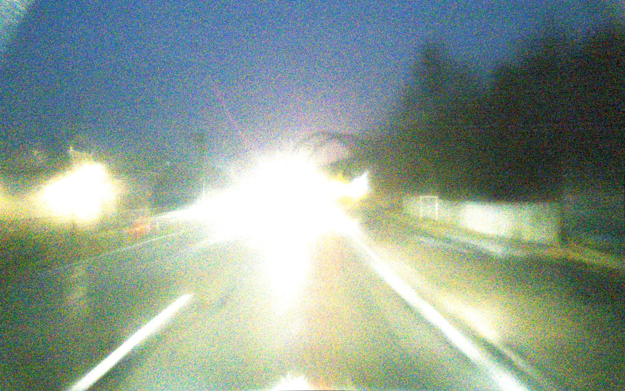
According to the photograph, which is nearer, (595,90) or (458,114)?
(595,90)

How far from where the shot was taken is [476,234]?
16712mm

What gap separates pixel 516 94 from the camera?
144 feet

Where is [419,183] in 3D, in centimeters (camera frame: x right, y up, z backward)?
(655, 51, -3370)

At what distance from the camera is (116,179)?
77.2 m

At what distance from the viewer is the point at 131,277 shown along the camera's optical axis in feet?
34.7

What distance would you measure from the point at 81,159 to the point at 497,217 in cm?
7303

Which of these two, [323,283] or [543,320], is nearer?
[543,320]

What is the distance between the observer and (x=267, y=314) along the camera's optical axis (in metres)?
6.76

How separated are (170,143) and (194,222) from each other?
48.5ft

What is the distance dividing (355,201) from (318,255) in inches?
2288

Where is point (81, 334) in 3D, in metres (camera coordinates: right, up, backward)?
(-2.74, -1.57, -6.10)

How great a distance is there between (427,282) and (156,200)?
73641mm

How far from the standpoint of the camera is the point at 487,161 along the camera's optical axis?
50.5m

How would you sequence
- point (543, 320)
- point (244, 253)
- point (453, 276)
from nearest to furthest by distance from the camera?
point (543, 320)
point (453, 276)
point (244, 253)

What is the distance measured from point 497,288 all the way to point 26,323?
6.30 m

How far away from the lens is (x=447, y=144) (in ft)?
113

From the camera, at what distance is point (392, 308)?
284 inches

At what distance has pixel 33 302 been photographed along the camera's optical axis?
8.10 m

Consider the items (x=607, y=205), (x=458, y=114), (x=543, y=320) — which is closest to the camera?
(x=543, y=320)

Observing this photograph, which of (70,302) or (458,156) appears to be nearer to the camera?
(70,302)

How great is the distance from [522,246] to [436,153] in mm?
24887

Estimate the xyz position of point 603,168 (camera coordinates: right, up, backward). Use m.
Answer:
(5.50, 0.44, -10.13)
